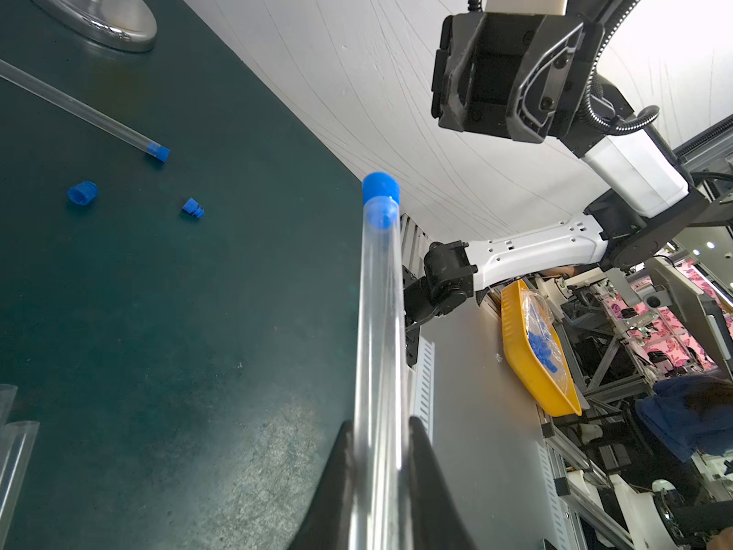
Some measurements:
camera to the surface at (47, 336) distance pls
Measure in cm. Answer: 23.7
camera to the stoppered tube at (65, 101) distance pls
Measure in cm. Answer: 33.2
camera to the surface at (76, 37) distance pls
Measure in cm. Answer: 38.2
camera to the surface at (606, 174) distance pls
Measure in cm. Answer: 36.4
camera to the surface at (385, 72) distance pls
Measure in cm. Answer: 62.9
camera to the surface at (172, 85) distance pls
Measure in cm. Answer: 45.7
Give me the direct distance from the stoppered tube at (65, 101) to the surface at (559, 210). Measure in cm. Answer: 88.7
